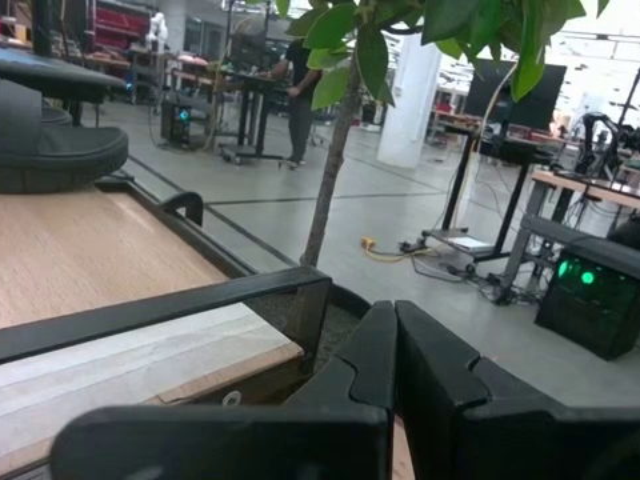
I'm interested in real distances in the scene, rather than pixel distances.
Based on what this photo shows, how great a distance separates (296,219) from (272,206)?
29.3cm

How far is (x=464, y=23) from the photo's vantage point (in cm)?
16.2

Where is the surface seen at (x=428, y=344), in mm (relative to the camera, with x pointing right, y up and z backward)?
(20, -19, -78)

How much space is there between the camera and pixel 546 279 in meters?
2.854

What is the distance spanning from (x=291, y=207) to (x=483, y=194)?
1.795 m

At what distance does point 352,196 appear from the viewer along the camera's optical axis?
4493 mm

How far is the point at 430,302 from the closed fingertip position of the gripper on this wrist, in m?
2.549

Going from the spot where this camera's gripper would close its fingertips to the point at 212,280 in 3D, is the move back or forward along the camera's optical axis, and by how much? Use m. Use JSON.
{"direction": "forward", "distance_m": 0.401}

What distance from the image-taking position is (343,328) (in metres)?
0.319

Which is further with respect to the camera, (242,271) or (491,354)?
(491,354)

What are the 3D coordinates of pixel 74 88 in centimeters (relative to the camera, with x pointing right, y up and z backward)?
(-59.1, 36.5, -108.7)

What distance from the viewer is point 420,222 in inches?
161.23

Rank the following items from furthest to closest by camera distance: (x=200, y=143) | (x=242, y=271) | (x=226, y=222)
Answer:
(x=200, y=143), (x=226, y=222), (x=242, y=271)

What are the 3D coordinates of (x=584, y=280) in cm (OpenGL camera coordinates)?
(149.8, -23.0, -233.3)

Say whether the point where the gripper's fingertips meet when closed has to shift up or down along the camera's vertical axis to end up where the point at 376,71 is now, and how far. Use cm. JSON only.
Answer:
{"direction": "up", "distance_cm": 10.1}

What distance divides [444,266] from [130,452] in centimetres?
325.3

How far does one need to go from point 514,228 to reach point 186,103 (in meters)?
3.683

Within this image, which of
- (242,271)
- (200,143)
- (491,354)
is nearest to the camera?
(242,271)

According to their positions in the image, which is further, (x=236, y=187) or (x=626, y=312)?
(x=236, y=187)

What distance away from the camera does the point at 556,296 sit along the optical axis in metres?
2.455

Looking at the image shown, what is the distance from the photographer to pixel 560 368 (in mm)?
2071

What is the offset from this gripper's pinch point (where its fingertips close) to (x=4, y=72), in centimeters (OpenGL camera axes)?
(-69.4, 38.0, -87.1)

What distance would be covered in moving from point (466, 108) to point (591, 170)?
0.960 meters

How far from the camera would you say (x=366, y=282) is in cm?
266.7

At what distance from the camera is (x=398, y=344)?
85mm

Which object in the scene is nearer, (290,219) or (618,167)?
(618,167)

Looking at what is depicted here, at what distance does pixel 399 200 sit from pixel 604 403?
314.0cm
